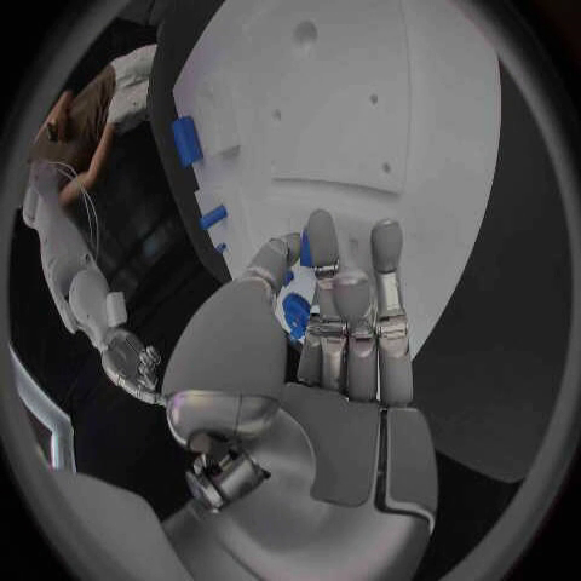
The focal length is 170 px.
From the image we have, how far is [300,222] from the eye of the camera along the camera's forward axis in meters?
0.138

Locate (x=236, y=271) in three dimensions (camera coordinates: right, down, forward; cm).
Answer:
(-11.8, -3.2, 32.6)

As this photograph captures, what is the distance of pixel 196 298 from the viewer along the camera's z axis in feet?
3.709

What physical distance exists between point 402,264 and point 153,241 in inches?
52.44

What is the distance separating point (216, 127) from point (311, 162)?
106 mm

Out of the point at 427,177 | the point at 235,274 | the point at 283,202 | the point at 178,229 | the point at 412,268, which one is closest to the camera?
the point at 427,177

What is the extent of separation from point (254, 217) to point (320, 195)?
0.099m

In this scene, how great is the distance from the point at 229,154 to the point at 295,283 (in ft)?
0.501

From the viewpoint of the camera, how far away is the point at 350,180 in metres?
0.093

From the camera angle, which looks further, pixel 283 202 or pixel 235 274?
pixel 235 274

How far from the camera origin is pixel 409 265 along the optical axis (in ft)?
0.324

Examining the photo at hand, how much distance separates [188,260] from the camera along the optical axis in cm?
116.6

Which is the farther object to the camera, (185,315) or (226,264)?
(185,315)

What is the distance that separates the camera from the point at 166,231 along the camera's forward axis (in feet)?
3.008

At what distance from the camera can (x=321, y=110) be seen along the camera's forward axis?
0.079 m

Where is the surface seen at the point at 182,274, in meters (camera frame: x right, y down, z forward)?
(-0.923, -0.113, 1.172)

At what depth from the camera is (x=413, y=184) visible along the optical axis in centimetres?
7.4
